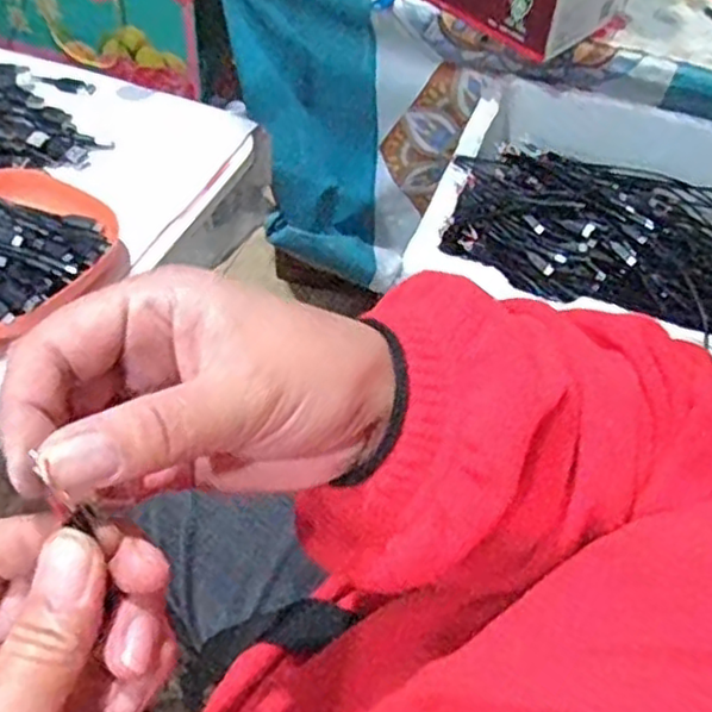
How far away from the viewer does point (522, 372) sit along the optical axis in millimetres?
270

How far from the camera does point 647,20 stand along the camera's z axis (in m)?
0.789

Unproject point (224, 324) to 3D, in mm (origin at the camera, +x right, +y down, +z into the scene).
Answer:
(-40, -10, 244)

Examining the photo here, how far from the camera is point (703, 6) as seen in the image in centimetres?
81.0

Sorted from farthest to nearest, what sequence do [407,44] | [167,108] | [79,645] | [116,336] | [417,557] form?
[407,44] → [167,108] → [417,557] → [116,336] → [79,645]

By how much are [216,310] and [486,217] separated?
50.7 cm

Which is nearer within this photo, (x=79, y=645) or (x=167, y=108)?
(x=79, y=645)

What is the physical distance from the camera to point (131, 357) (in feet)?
0.809

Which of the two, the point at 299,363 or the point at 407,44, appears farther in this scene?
the point at 407,44

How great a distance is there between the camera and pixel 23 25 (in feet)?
3.507

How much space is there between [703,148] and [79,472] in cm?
79.1

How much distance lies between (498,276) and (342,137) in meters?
0.398

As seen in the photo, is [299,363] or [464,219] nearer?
[299,363]

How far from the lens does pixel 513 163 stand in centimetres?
74.2

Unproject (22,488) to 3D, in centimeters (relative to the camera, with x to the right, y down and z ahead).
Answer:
(-8.4, 3.3, 20.6)

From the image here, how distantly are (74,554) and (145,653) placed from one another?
0.033 metres

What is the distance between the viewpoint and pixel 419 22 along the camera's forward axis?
2.629ft

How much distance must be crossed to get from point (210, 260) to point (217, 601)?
0.755m

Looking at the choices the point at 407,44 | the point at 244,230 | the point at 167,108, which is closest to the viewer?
the point at 167,108

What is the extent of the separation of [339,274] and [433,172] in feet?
0.681

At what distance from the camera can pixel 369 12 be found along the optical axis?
0.813m

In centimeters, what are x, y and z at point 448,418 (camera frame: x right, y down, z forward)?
(3.1, 2.1, 26.5)

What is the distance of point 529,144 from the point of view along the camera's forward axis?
0.808 meters
